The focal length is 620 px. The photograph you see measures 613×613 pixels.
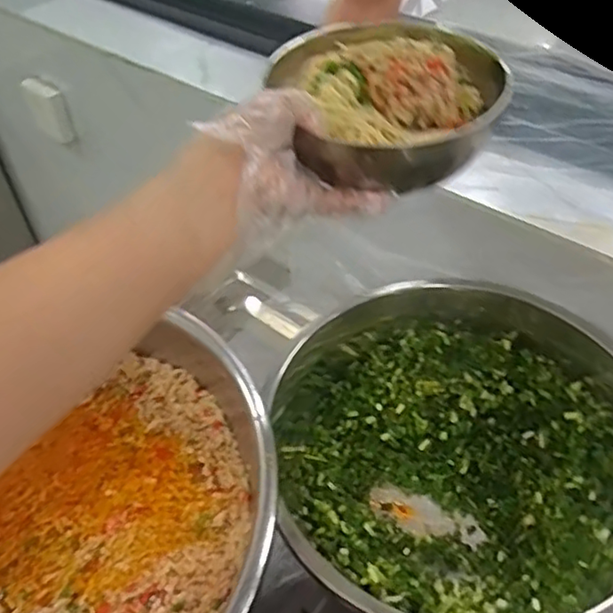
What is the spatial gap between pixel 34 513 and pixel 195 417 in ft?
0.54

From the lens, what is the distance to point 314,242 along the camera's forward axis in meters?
0.79

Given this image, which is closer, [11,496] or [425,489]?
[11,496]

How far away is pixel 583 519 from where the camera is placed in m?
0.58

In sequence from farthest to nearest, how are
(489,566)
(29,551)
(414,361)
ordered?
(414,361), (489,566), (29,551)

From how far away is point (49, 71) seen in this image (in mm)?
1112

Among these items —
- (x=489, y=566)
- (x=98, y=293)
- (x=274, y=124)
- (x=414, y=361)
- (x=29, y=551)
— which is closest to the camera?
(x=98, y=293)

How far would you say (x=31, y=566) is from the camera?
527mm

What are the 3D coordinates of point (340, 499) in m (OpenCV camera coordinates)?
(0.034, 0.194, 0.618)

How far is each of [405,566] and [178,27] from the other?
0.99 metres

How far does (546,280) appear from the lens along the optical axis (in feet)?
2.09

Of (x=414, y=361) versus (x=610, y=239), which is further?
(x=414, y=361)

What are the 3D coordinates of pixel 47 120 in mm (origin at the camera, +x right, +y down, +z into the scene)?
(-469, -337, 1116)

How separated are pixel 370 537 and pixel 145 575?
218 millimetres

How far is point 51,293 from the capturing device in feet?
1.00

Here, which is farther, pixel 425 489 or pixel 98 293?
pixel 425 489

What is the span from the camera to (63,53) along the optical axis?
1.05 metres

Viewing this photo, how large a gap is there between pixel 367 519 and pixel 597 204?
1.276 feet

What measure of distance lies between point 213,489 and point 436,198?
0.39 metres

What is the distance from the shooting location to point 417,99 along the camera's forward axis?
406 mm

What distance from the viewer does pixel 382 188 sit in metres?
0.42

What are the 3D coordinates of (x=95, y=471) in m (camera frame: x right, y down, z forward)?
(-0.202, 0.158, 0.591)

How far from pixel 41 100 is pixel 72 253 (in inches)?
36.47
